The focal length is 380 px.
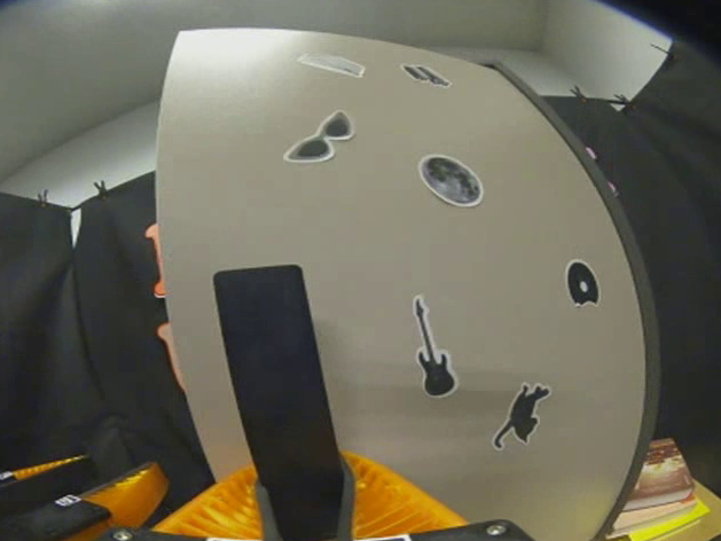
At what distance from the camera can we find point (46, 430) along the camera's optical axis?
560 millimetres

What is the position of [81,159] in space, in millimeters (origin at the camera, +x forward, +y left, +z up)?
(1171, 1145, 598)

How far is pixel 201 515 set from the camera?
0.07 metres

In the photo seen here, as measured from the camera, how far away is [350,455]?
0.391ft

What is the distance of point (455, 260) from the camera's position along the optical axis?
0.568ft

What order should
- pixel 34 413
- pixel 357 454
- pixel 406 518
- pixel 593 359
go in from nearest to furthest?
pixel 406 518, pixel 357 454, pixel 593 359, pixel 34 413

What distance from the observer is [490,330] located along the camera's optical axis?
16.6 cm

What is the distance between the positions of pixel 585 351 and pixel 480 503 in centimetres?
10.8

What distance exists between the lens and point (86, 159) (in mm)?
1177

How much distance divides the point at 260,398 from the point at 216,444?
2.01 inches

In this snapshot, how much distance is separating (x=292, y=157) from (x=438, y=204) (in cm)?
7.7

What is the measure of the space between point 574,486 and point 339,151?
0.24m

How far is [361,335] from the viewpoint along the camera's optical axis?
0.489 feet

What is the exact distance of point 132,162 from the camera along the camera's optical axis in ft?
4.03

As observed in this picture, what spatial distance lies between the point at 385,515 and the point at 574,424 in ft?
0.47

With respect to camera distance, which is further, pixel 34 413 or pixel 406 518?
pixel 34 413

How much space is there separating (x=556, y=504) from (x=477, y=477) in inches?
2.54

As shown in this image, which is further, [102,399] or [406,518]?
[102,399]

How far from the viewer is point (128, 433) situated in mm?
546

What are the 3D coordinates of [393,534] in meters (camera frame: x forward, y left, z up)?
(0.065, -0.011, -0.069)

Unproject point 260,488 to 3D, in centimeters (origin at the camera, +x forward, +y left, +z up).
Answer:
(9.0, 2.8, -7.5)

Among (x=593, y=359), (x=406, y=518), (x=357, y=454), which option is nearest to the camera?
(x=406, y=518)

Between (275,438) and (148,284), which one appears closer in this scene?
(275,438)
